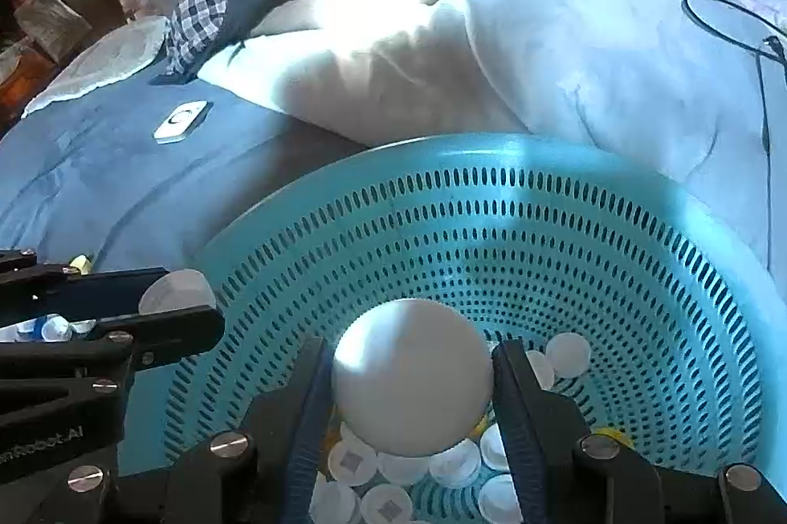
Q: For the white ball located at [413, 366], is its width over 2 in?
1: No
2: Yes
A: 1: No
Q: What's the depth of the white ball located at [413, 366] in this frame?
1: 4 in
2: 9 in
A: 1: 4 in
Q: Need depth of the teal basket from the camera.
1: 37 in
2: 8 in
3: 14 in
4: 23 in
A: 3: 14 in
